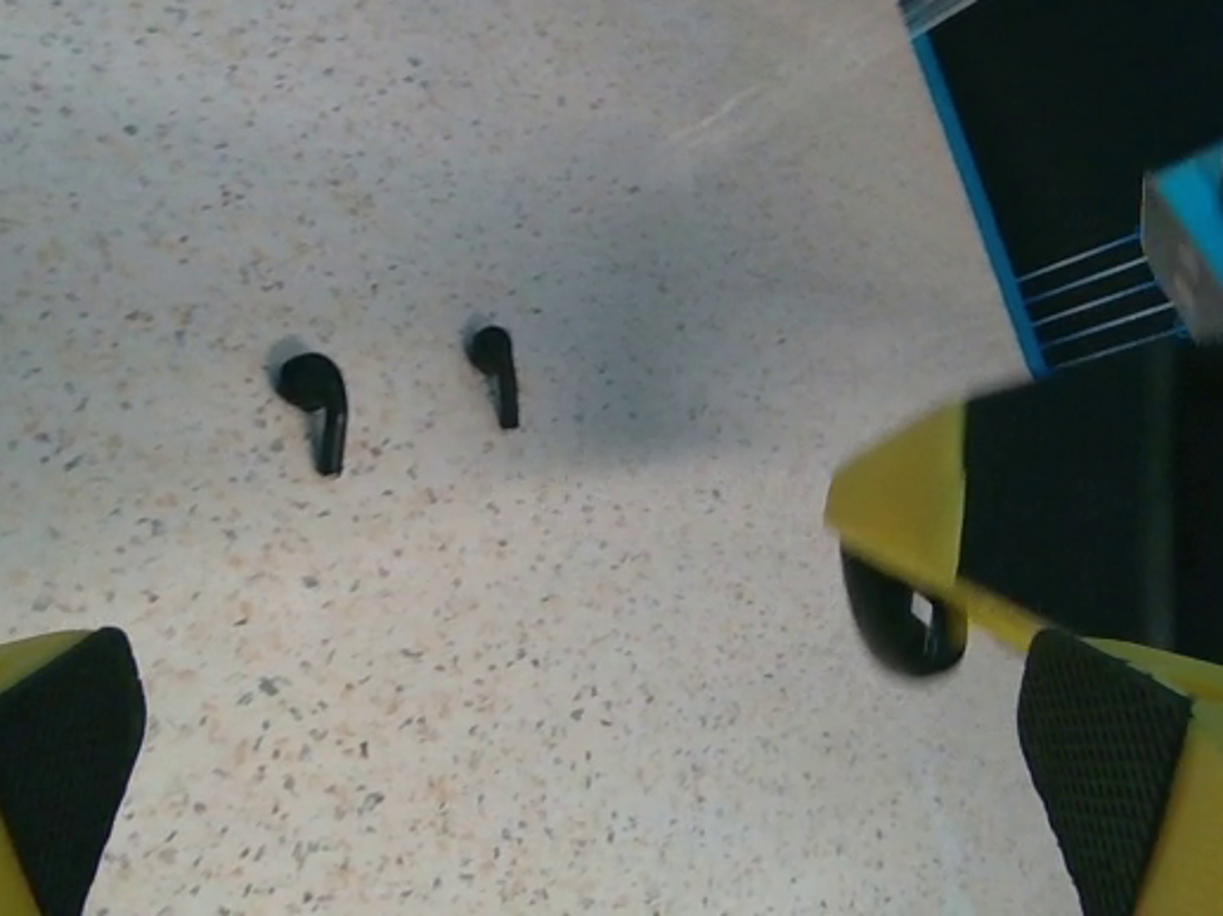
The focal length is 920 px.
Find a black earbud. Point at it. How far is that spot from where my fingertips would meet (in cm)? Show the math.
Where the fingertips would meet: pixel (580, 685), depth ≈ 9.3 cm
Black earbud: pixel (313, 384), depth ≈ 23.7 cm
Forward = object depth − fingertip depth = 23.7 − 9.3 = 14.4 cm
Right of the fingertips ≈ -6.7 cm
Down from the fingertips ≈ -2.4 cm
Distance = √(forward² + right² + down²) = √(14.4² + (-6.7)² + (-2.4)²) = 16.1 cm
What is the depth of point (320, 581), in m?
0.23
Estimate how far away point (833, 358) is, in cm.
45.2
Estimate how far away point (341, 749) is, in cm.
21.9
